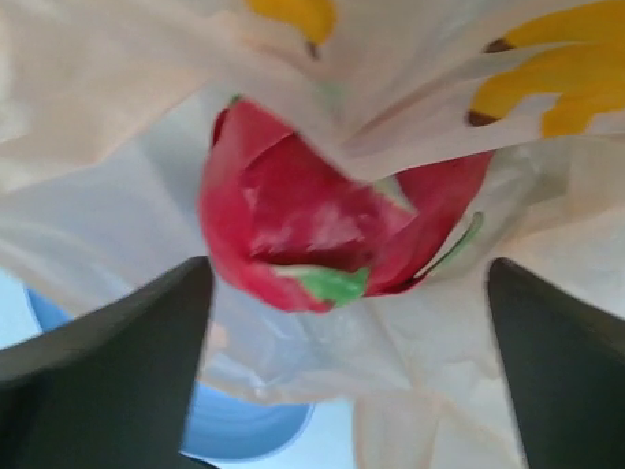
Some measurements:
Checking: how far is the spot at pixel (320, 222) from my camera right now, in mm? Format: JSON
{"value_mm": 155}
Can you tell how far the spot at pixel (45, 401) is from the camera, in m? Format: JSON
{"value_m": 0.072}
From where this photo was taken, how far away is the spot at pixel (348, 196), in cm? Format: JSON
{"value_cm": 15.1}
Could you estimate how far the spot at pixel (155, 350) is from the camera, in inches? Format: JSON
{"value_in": 4.2}
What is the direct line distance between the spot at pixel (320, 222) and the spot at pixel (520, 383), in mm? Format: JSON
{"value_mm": 68}
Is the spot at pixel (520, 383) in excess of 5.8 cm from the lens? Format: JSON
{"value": true}
